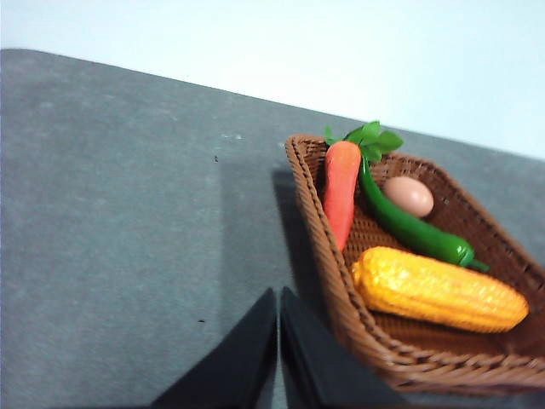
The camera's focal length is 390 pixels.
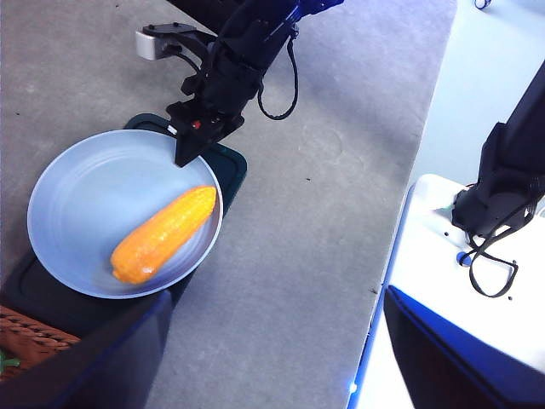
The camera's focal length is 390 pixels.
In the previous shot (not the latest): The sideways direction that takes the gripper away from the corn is left.
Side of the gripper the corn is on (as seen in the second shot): left
